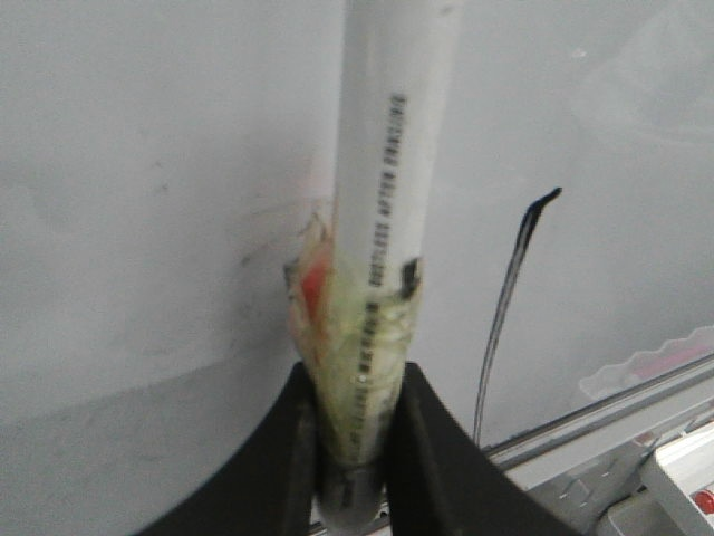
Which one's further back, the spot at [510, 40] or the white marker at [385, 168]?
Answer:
The spot at [510, 40].
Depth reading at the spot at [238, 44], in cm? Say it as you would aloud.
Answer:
Nine centimetres.
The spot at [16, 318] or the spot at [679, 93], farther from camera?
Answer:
The spot at [679, 93].
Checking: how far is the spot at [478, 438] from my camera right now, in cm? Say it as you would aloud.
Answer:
Twenty-three centimetres.
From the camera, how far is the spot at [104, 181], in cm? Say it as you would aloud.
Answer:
Nine centimetres.
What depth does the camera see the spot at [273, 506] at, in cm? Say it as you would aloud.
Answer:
Seven centimetres.
